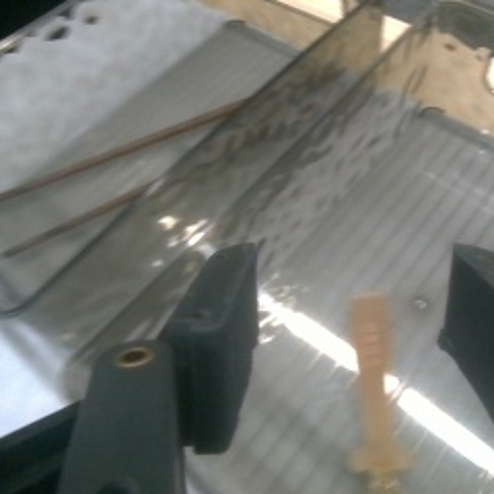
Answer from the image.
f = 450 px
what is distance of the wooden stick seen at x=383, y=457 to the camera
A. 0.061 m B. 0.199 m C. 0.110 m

B

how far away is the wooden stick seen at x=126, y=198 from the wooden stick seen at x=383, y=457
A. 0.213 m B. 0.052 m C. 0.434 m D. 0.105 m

A

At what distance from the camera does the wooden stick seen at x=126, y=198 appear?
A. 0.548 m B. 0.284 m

B

